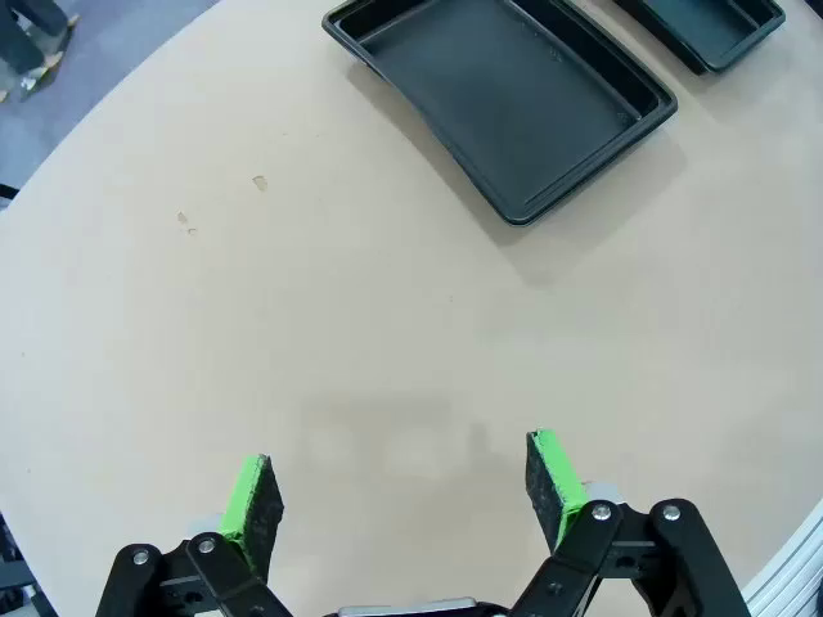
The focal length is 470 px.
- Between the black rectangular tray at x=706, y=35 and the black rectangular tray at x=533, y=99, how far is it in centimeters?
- 17.4 centimetres
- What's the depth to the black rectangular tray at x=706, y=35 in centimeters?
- 26.3 centimetres
